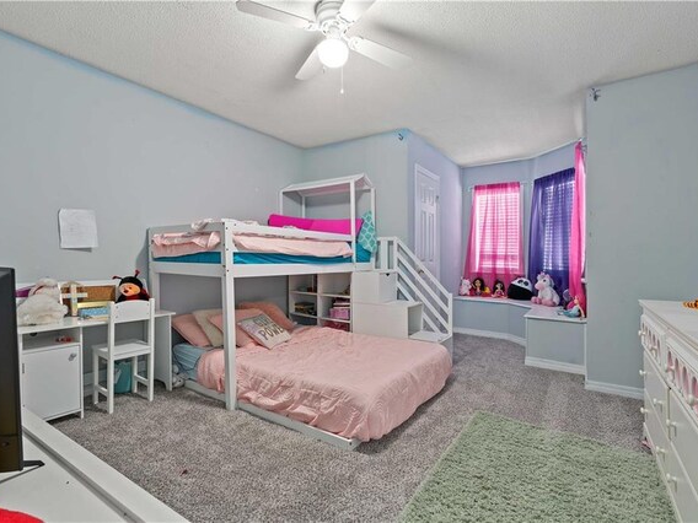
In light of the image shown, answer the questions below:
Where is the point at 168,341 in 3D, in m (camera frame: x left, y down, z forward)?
(1.46, 0.65, 2.93)

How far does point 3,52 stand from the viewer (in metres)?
2.35

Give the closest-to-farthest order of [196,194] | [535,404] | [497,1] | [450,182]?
[497,1] → [535,404] → [196,194] → [450,182]

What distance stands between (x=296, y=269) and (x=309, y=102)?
1557 millimetres

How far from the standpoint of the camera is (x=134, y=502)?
0.69 m

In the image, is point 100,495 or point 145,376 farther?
point 145,376

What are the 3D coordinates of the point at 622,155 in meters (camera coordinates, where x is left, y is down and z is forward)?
(-2.18, -0.85, 2.95)

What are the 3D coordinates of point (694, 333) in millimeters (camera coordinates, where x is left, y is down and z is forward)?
(-1206, 251, 1295)

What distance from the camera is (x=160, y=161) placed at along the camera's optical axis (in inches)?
126

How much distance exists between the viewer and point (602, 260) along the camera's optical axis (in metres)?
3.05

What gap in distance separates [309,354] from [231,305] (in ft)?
2.38

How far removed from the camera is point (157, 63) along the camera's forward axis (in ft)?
8.81

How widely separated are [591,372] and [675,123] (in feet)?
6.67

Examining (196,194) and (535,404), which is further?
(196,194)

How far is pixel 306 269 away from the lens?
3223 mm

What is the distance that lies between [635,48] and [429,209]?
250 cm

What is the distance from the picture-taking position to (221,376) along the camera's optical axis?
2682 millimetres

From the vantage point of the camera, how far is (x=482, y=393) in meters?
2.96

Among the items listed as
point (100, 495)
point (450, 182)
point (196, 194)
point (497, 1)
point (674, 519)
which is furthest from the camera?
point (450, 182)

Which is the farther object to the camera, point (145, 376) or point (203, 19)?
point (145, 376)

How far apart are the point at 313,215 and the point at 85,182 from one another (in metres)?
2.56

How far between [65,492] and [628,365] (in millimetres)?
3609

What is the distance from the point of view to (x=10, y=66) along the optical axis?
7.80 ft
